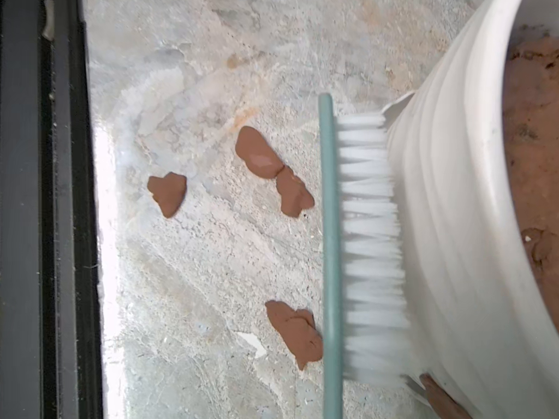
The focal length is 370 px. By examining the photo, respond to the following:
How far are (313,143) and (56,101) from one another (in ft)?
0.53

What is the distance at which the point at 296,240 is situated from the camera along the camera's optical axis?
0.24 metres

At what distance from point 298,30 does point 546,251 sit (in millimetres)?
201

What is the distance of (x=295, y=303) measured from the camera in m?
0.24

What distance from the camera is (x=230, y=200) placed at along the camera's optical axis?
9.48 inches

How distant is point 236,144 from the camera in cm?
24.3

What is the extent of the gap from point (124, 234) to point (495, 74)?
216mm

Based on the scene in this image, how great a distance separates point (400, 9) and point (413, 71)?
0.04 metres

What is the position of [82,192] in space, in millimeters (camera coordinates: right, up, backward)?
(-116, 10, -236)

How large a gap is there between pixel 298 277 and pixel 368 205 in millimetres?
149

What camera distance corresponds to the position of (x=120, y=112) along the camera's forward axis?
0.24 meters

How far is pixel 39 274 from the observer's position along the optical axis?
0.23 m

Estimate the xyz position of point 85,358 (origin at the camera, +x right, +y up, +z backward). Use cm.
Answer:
(-10.9, -7.9, -23.1)

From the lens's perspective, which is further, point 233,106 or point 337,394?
point 233,106

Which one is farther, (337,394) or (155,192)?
(155,192)

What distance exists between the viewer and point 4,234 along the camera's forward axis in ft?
0.76

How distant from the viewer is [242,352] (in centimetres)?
23.6

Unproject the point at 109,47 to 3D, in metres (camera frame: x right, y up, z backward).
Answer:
(-0.106, 0.097, -0.242)

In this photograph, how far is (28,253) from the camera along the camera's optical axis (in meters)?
0.23

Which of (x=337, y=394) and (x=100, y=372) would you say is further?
(x=100, y=372)
